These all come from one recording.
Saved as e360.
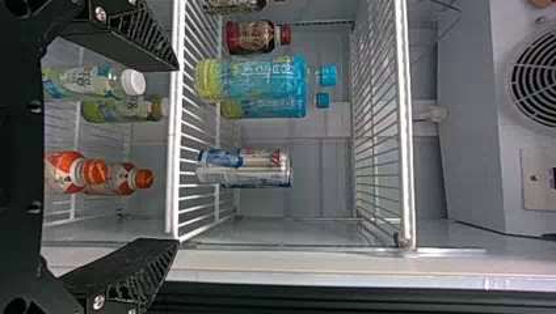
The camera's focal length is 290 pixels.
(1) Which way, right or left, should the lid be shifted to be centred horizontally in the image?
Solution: right
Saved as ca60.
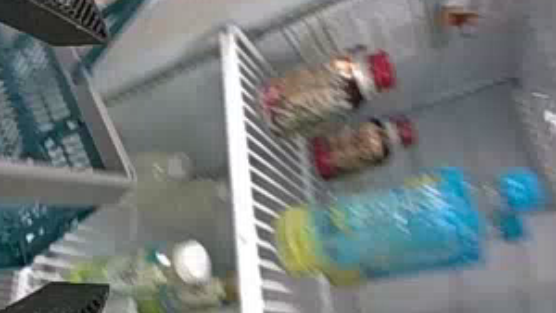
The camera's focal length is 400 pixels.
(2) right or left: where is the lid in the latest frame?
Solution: left
